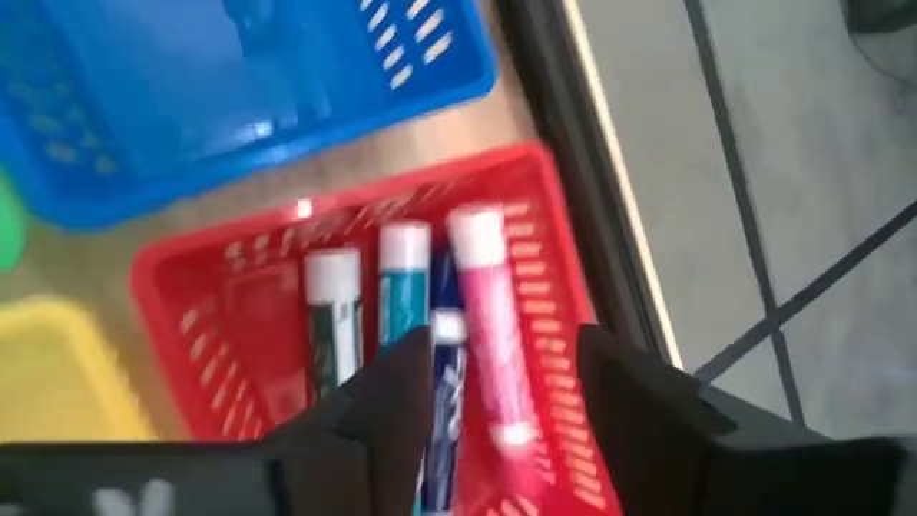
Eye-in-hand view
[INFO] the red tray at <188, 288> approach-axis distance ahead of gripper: 0.6 in
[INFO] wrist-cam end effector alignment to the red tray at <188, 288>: left 3.2 in / up 0.2 in
